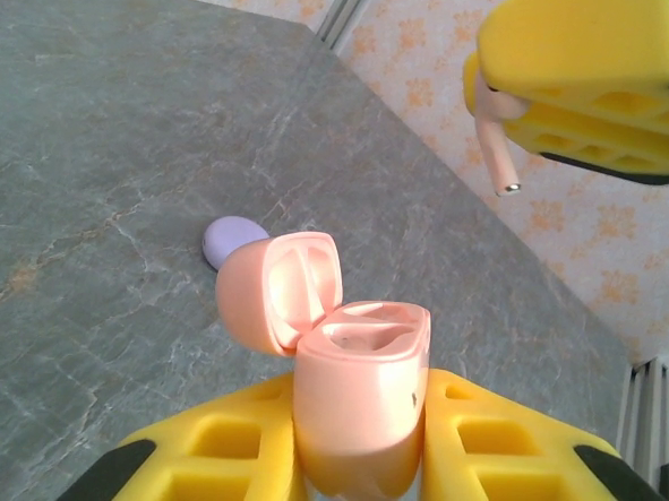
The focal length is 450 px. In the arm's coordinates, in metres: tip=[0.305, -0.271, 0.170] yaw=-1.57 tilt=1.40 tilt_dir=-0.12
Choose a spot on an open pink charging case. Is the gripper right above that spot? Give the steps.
Open pink charging case: at (360, 370)
Spot straight below the gripper: (362, 395)
Gap right in the image ≈ -0.016 m
Gap up in the image ≈ -0.014 m (measured in the arm's xy plane; from this camera angle, the point appears above the landing spot)
Image right, in the arm's axes = (cos(yaw), sin(yaw)) = (cos(-1.57), sin(-1.57)) = (0.001, -1.000)
Image up, in the arm's axes = (-sin(yaw), cos(yaw)) = (1.000, 0.001)
Move = gap right × image right + gap up × image up = -0.016 × (0.001, -1.000) + (-0.014) × (1.000, 0.001) = (-0.014, 0.016) m
New position = tip + move = (0.305, -0.271) + (-0.014, 0.016) = (0.291, -0.255) m
Length of the move = √((-0.014)² + 0.016²) = 0.021 m
Lined up (within 0.02 m)? 0.021 ≥ 0.02, so no
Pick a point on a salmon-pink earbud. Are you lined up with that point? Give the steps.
Salmon-pink earbud: at (495, 138)
Spot straight below the gripper: (362, 395)
Gap right in the image ≈ 0.008 m
Gap up in the image ≈ 0.047 m
Image right, in the arm's axes = (cos(yaw), sin(yaw)) = (cos(-1.57), sin(-1.57)) = (0.001, -1.000)
Image up, in the arm's axes = (-sin(yaw), cos(yaw)) = (1.000, 0.001)
Move = gap right × image right + gap up × image up = 0.008 × (0.001, -1.000) + 0.047 × (1.000, 0.001) = (0.047, -0.008) m
New position = tip + move = (0.305, -0.271) + (0.047, -0.008) = (0.352, -0.279) m
Length of the move = √(0.047² + (-0.008)²) = 0.048 m
Lined up (within 0.02 m)? 0.048 ≥ 0.02, so no
